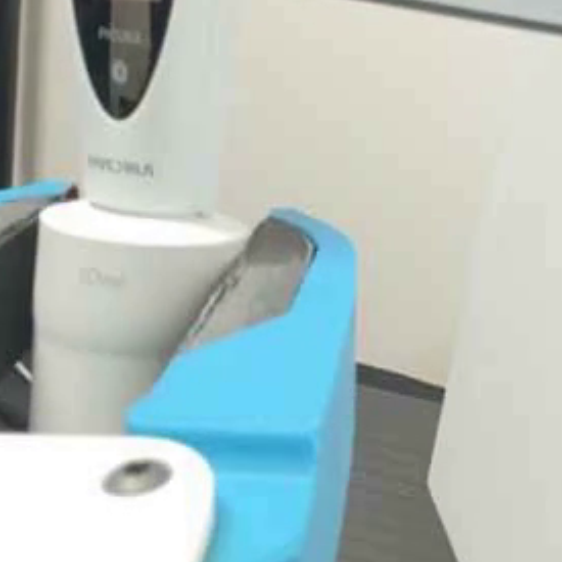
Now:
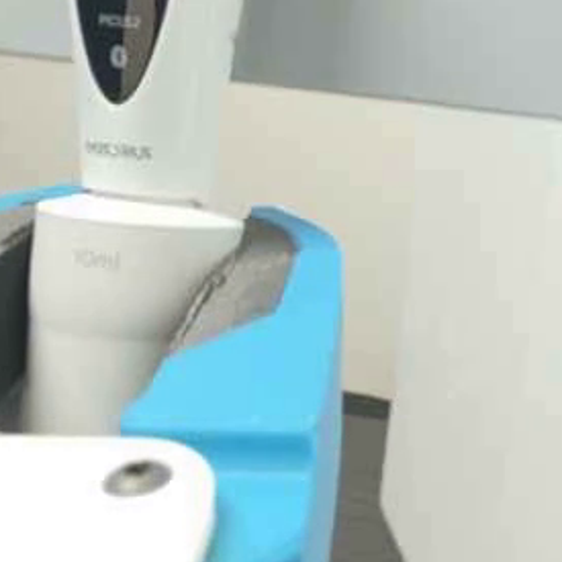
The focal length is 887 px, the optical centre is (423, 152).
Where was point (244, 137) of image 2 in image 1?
[302, 103]
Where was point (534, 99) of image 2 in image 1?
out of view
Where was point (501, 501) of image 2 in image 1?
out of view
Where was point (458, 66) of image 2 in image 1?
out of view
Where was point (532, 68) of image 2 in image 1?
out of view
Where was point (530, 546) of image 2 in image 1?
out of view
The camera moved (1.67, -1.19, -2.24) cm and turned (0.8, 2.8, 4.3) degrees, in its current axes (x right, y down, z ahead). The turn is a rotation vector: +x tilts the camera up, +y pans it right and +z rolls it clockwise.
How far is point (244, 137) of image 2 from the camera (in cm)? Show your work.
Same point in image 1: (302, 103)
Lens distortion: small
Corrected for the turn = (302, 103) rotated by (-0.8, -2.8, -4.3) degrees = (255, 126)
Disparity in x = 255 - 244 = 11 px
Pixels from centre = 255 - 423 = -168 px
Depth = (focal length * move right - pixels from centre * move ahead) / disparity = (887 * 1.67 - (-168) * (-2.24)) / 11 = (1481.29 - 376.32) / 11 = 1104.97 / 11 = 100.5 cm
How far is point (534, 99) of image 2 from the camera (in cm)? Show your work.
Same point in image 1: out of view, so can't triangulate
Depth by eye ~ 19.1 cm
